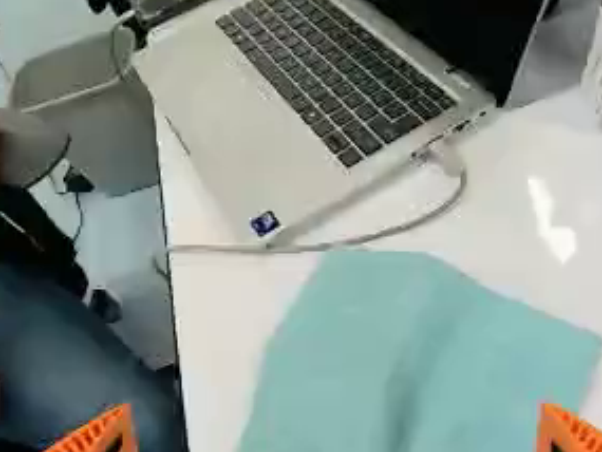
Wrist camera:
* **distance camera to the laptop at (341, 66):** 47cm.
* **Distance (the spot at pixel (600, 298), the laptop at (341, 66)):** 29cm.
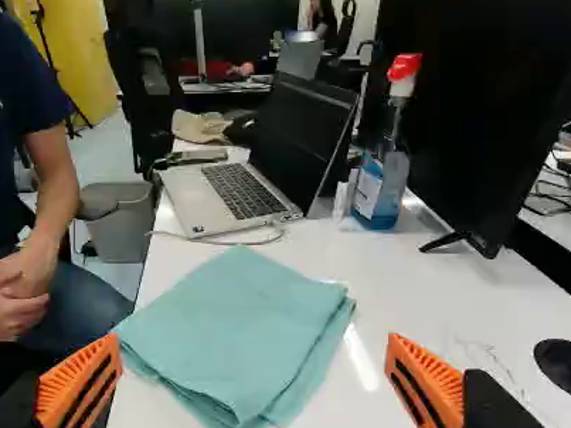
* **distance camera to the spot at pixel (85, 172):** 287cm.
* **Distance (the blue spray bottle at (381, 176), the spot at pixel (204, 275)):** 33cm.
